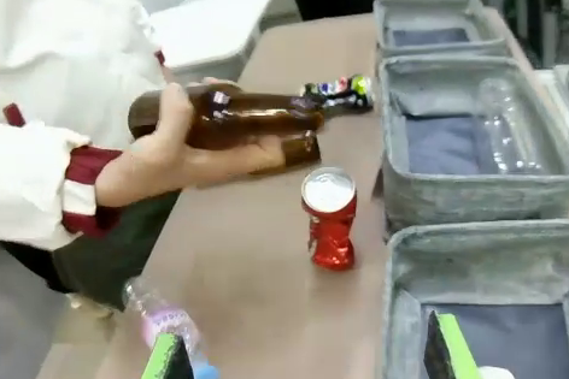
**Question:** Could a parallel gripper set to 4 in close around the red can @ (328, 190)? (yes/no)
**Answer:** Yes.

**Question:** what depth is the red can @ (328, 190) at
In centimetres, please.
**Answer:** ~41.0 cm.

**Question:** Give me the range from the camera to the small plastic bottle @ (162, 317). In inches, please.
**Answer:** ~17.6 in.

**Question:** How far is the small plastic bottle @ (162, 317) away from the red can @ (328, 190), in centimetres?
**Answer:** ~21.3 cm.

